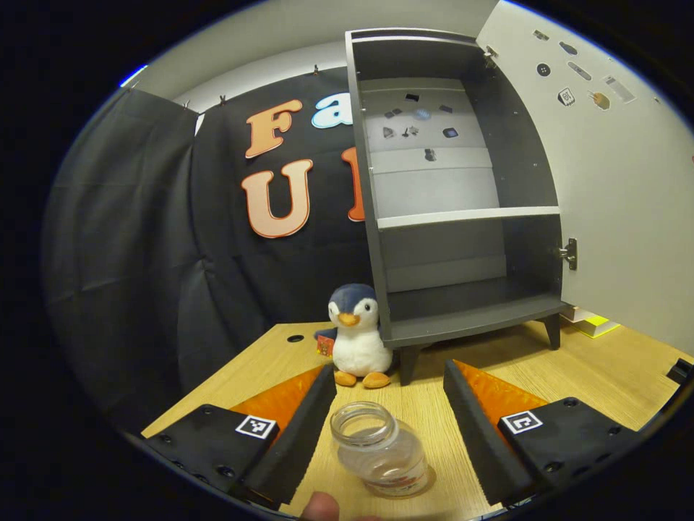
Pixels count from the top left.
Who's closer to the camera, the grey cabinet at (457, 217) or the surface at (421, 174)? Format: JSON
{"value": "grey cabinet at (457, 217)"}
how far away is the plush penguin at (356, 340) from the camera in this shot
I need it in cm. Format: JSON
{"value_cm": 42.6}
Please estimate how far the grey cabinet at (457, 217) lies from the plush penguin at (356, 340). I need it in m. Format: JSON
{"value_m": 0.309}
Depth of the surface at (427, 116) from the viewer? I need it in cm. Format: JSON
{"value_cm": 56.8}
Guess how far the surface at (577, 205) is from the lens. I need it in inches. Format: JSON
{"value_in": 8.8}
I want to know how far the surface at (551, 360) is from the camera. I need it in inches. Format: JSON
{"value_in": 11.4}
